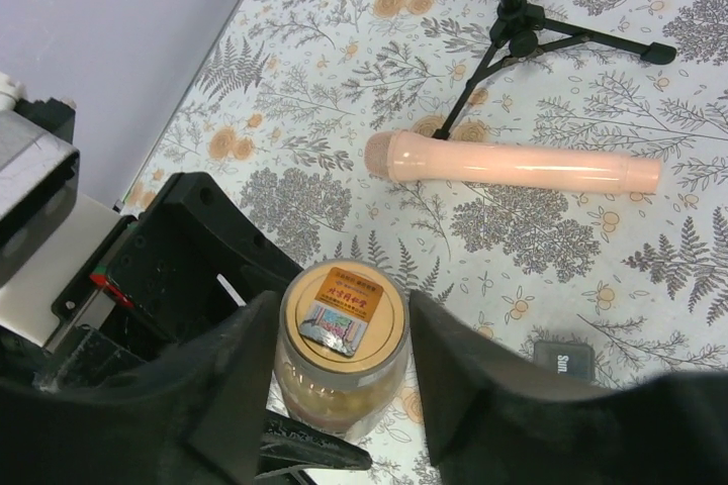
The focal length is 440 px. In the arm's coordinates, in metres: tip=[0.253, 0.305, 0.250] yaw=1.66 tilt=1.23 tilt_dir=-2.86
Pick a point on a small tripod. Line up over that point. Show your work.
Small tripod: at (524, 40)
Where the gripper would land: (487, 350)
Gap right in the picture ≈ 0.064 m
Gap up in the picture ≈ 0.232 m
Picture right, in the arm's axes = (cos(yaw), sin(yaw)) = (cos(1.66), sin(1.66)) = (-0.089, 0.996)
Picture up, in the arm's axes = (-sin(yaw), cos(yaw)) = (-0.996, -0.089)
Move = gap right × picture right + gap up × picture up = 0.064 × (-0.089, 0.996) + 0.232 × (-0.996, -0.089) = (-0.237, 0.043) m
Target = tip + move = (0.253, 0.305) + (-0.237, 0.043) = (0.016, 0.348) m
Distance to move = √((-0.237)² + 0.043²) = 0.241 m
Lined up to begin with (within 0.02 m)? 0.241 ≥ 0.02, so no
